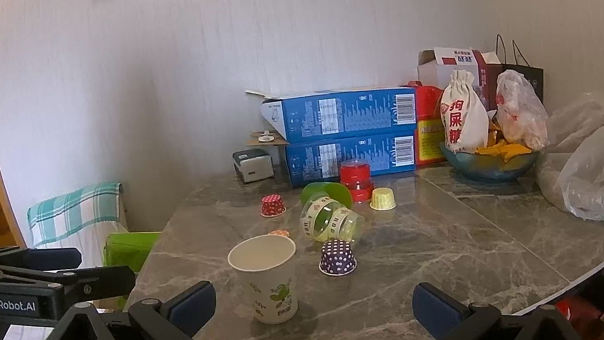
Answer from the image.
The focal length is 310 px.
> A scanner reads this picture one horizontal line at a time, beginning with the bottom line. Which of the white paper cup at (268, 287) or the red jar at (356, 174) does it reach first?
the white paper cup
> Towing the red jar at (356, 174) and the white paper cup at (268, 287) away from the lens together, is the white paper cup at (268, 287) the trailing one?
yes
